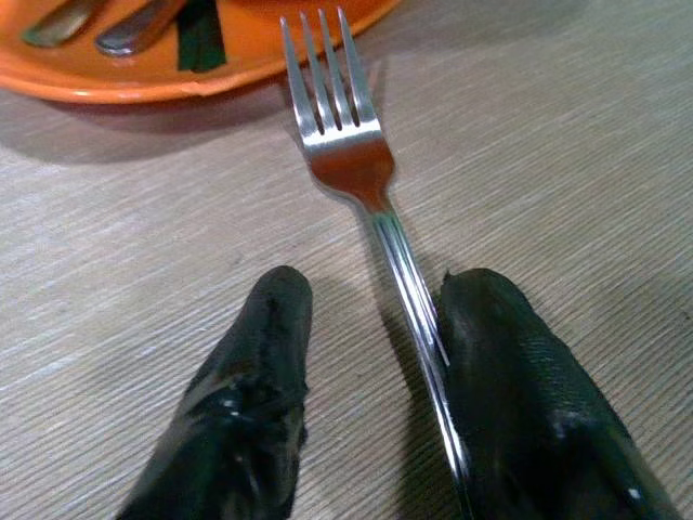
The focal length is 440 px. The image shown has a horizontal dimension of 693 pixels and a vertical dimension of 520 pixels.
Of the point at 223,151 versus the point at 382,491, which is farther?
the point at 223,151

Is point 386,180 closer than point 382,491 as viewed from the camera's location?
No

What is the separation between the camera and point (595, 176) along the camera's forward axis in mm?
129

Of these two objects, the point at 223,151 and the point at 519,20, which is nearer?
the point at 223,151

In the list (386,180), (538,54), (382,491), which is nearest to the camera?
(382,491)

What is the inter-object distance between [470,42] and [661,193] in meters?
0.083

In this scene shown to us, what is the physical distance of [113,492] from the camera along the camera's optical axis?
89mm

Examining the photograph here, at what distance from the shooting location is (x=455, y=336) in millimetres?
97

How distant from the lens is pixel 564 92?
0.147 metres

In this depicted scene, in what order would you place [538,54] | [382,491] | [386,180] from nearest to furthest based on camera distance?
[382,491] < [386,180] < [538,54]

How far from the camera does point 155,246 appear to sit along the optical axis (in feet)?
0.390

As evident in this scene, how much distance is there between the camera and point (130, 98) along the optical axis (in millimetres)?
127

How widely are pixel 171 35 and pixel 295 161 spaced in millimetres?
75

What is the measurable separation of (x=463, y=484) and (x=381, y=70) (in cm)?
12.8

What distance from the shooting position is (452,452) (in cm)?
8.9

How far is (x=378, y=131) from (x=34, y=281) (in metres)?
0.104

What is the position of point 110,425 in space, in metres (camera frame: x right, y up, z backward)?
(-0.052, -0.037, -0.096)

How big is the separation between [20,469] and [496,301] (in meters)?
0.106

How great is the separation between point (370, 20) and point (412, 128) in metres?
0.040

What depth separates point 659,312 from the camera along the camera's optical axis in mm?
106

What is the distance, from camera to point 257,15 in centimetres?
16.1

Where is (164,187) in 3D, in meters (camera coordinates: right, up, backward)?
(-0.055, 0.021, -0.129)

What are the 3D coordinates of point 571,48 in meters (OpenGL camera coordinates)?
(0.081, 0.076, -0.158)
